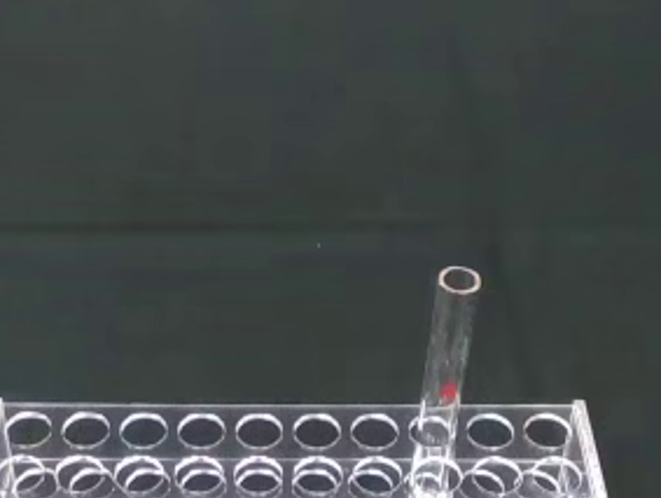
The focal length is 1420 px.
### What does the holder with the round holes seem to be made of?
It seems to be made of clear plastic, such as acrylic.

### Please determine whether the surface at (110, 438) is closer to the camera than the surface at (253, 288).
Yes

### please estimate depth for the surface at (115, 314)
Measure in mm. Leave out the unit.
738

### What's the distance to the surface at (358, 263) from the camera position? Measure in mm. Leave out the unit.
779

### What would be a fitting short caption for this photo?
Lone test tube in a clear rack

### How much distance separates the camera from the test tube near (447, 405)? Measure in mm. Leave out the unit.
571

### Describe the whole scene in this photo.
A clear test tube with a small red mark stands at a slight tilt in a transparent rack with rows of round holes. The other visible holes in the rack look empty. Behind it is a plain, dark greenish-grey background.

